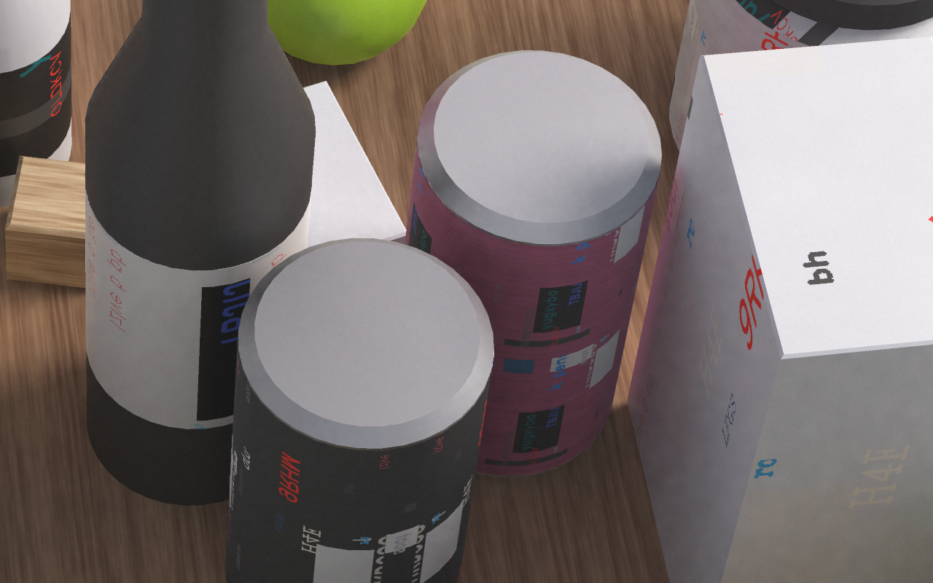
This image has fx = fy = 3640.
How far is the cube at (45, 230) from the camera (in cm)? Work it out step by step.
Actual size ≈ 3.7 cm
Edges: (45, 159), (45, 283)
Apparent size = 283 − 159 = 124 px
Depth = focal length × actual size ÷ apparent size = 3640 × 3.7 ÷ 124 = 108.6 cm
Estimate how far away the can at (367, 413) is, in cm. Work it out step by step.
Actual size ≈ 6.5 cm
Edges: (234, 407), (483, 420)
Apparent size = √((483 − 234)² + (420 − 407)²) = 249 px
Depth = focal length × actual size ÷ apparent size = 3640 × 6.5 ÷ 249 = 95.0 cm
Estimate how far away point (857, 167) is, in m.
0.93
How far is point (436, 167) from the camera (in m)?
0.97
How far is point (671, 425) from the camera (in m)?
1.02
